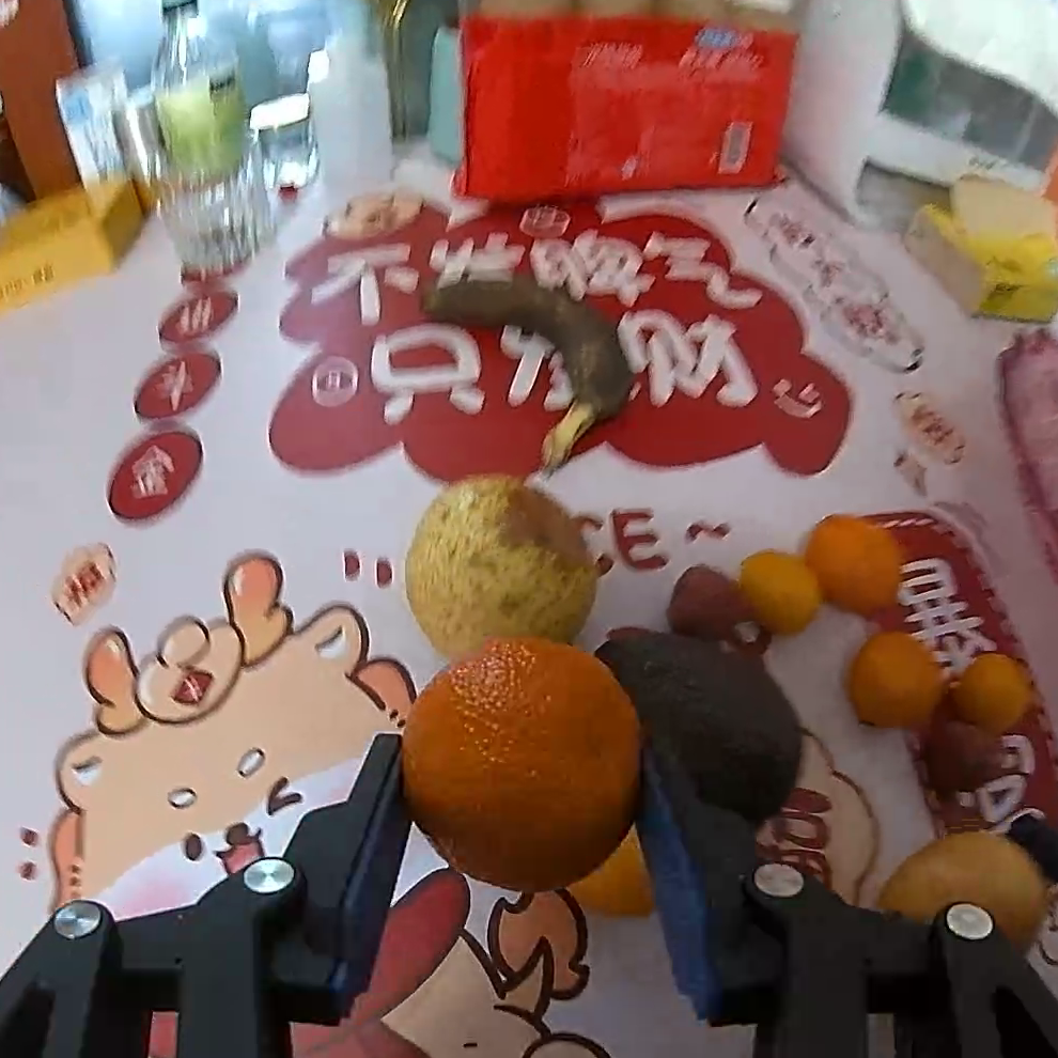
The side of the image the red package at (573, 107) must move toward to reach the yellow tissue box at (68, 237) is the left.
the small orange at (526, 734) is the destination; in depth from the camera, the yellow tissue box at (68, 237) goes closer
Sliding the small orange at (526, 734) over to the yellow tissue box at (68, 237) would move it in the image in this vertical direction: up.
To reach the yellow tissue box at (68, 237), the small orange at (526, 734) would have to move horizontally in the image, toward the left.
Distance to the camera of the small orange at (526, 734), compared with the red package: closer.
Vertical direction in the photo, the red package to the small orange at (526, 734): down.
